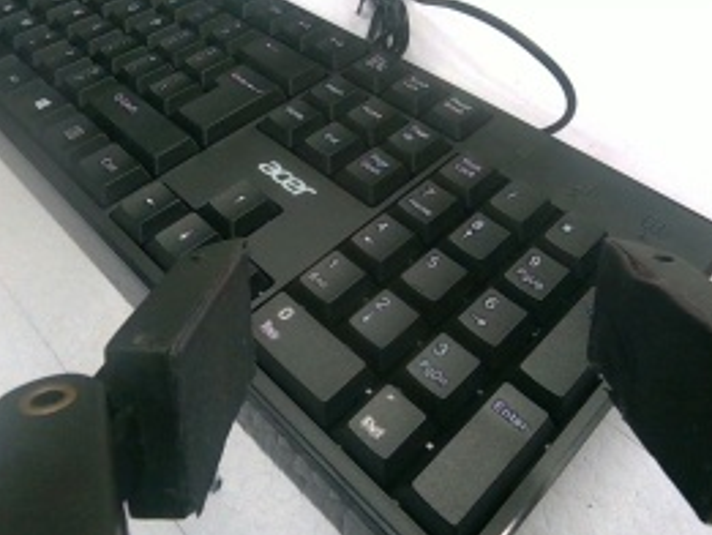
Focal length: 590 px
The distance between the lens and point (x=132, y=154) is 199 millimeters.
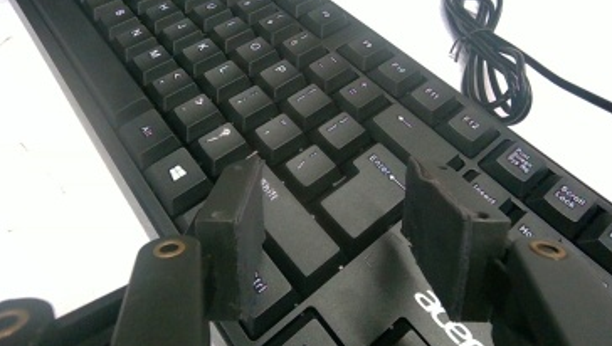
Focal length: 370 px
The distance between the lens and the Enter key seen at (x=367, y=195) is 122 millimeters.
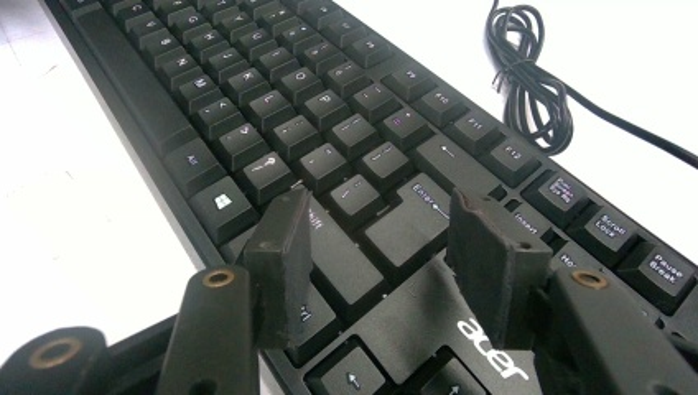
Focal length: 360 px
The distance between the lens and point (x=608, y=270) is 117 millimeters.
